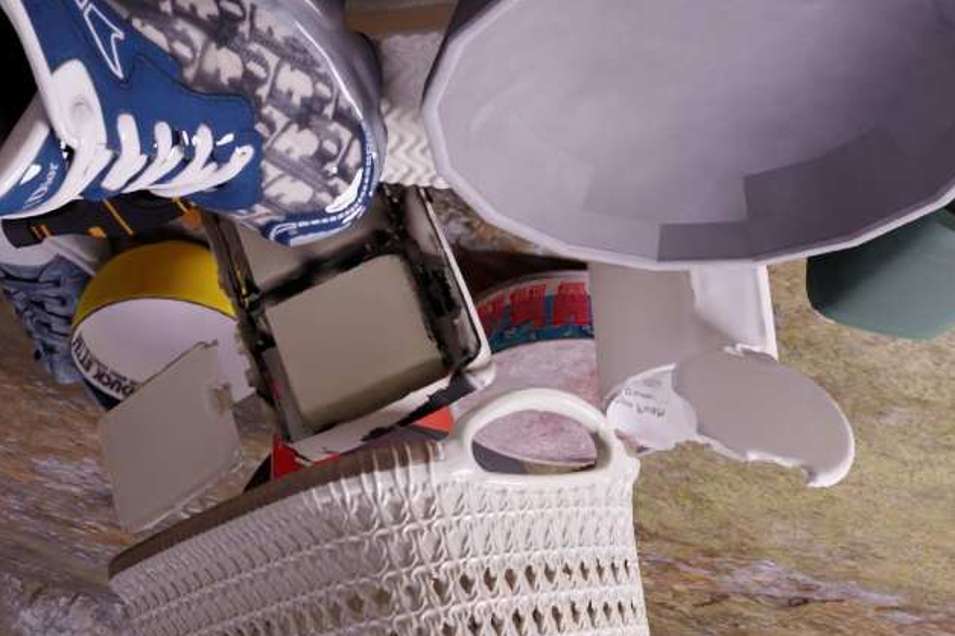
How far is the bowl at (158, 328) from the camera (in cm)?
81.8
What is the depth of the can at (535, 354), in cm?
74.7
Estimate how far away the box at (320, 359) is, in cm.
62.3
